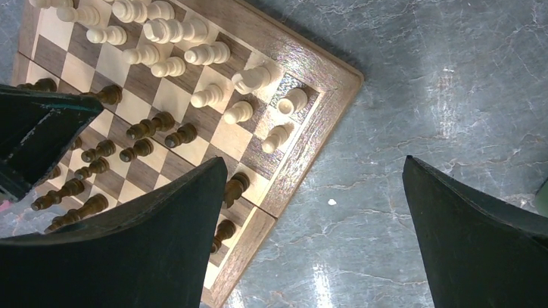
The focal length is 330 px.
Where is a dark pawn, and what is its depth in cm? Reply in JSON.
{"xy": [184, 135], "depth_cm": 27.0}
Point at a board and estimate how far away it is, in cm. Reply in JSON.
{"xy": [57, 56], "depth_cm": 29.1}
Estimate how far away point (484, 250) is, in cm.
7.9
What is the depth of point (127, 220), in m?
0.080
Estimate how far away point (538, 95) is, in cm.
23.7
